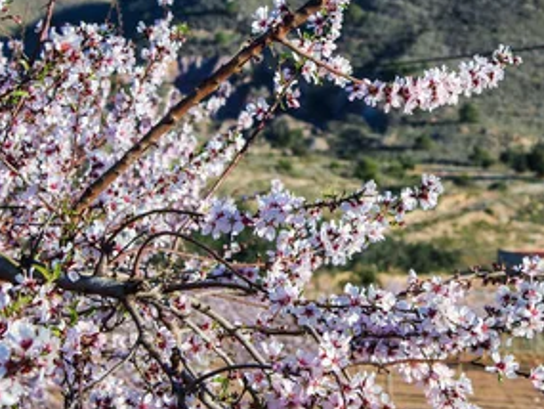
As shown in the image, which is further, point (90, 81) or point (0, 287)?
point (90, 81)

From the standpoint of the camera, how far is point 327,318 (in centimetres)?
339

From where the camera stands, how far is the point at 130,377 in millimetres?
11389

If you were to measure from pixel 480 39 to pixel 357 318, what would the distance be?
66307mm

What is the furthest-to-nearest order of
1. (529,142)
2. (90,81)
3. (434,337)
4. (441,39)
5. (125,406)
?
1. (441,39)
2. (529,142)
3. (90,81)
4. (125,406)
5. (434,337)

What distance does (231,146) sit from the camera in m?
5.87

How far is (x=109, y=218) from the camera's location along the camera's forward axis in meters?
5.51

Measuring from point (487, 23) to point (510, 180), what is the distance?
21290 mm

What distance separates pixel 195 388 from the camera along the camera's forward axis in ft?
10.6

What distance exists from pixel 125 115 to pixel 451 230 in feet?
119

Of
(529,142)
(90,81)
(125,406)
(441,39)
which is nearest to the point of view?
(125,406)

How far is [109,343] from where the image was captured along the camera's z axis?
17.6 feet

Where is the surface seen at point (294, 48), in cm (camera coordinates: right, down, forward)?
(8, -54, 328)

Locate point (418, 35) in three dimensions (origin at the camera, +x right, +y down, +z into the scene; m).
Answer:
(10.94, -12.57, 69.35)

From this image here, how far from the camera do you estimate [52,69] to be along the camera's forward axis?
3.95 meters

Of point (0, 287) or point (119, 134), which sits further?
point (119, 134)

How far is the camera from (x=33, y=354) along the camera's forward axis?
256 cm

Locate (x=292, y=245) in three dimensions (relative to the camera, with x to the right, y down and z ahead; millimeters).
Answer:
(95, 180, 4197)

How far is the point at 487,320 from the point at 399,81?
1044 millimetres

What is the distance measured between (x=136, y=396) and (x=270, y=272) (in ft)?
3.95

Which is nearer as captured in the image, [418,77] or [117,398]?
[418,77]

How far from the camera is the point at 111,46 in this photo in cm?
654

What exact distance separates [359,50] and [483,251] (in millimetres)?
33412
